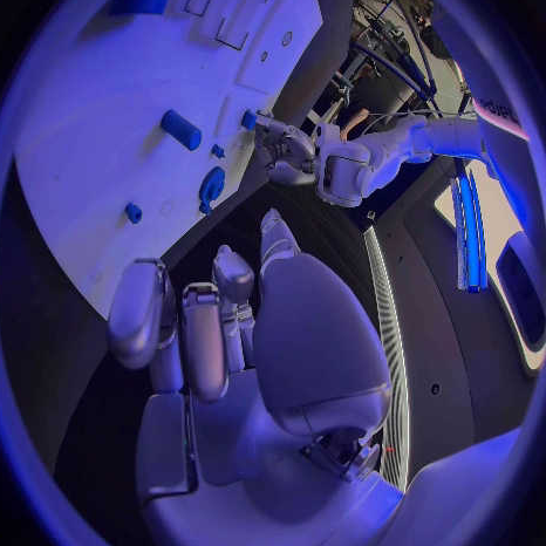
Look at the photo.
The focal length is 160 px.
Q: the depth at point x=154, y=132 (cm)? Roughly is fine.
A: About 9 cm
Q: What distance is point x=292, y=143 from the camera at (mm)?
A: About 248 mm
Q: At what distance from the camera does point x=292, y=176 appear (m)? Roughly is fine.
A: About 0.28 m
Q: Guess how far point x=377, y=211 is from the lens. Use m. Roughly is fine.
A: About 2.30 m
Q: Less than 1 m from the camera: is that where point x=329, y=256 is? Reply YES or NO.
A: NO
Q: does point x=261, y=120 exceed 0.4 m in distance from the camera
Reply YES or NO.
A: NO
